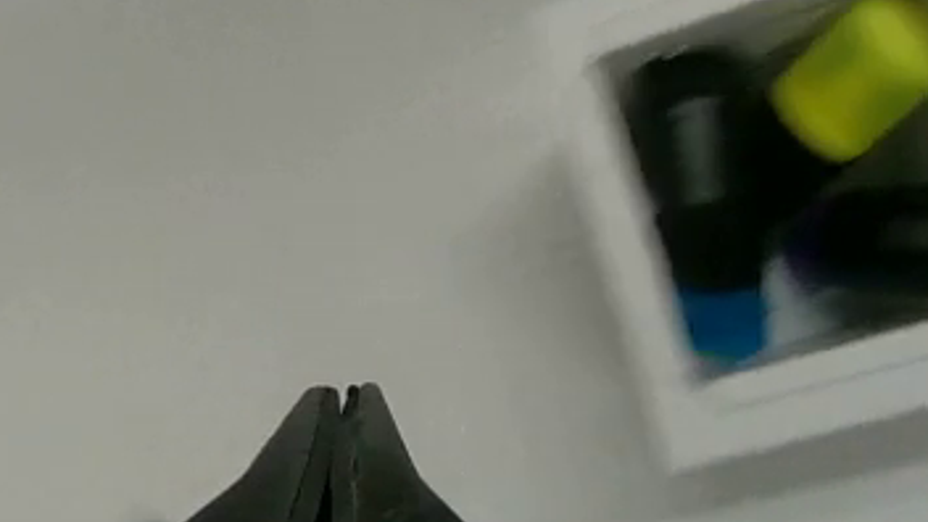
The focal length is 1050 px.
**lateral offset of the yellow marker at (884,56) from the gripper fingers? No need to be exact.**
right 12 centimetres

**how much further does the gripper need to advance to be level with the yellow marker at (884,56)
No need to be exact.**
10 centimetres

